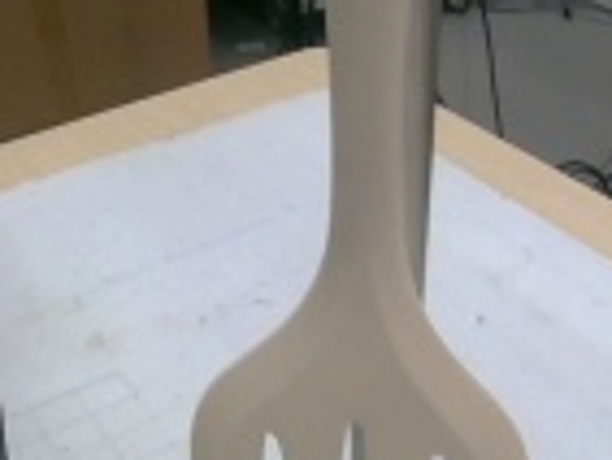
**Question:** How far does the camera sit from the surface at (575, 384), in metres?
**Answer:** The depth is 0.451 m.

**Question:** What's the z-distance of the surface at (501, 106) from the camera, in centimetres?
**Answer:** Approximately 218.1 cm.

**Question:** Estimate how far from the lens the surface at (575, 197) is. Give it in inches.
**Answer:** That's 23.4 in.

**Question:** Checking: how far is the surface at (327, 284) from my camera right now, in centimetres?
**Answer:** I'd say 20.1 cm.

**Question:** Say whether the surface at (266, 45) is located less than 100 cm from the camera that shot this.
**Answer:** Nope

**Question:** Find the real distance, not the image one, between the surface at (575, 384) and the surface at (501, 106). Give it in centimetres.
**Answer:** 179.3 cm or so.

